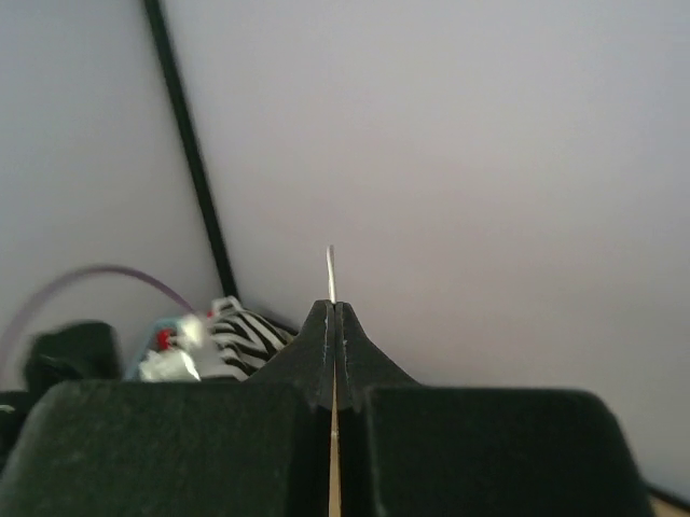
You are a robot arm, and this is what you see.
What distance separates point (160, 179) from the camera?
[a] 2004 mm [b] 953 mm [c] 216 mm [d] 453 mm
[b]
What's the camera depth reading for point (406, 161)?
[a] 654 mm [b] 348 mm [c] 186 mm
[a]
What's the range from the camera to point (491, 277)?
[a] 660 mm [b] 151 mm [c] 72 mm [d] 316 mm
[a]
I want to know how far point (577, 320) is from the camera.
[a] 390 mm [b] 953 mm [c] 609 mm [d] 249 mm
[c]
Tell me if point (49, 316) is beyond 1500 mm from the camera.
[a] Yes [b] No
[b]
What's the as-the-crow-flies distance from point (535, 320) to point (49, 316)?
[a] 1745 mm [b] 912 mm [c] 3338 mm [d] 477 mm
[b]
how far is it point (577, 320) to point (491, 277)
[a] 234 mm [b] 135 mm
[b]
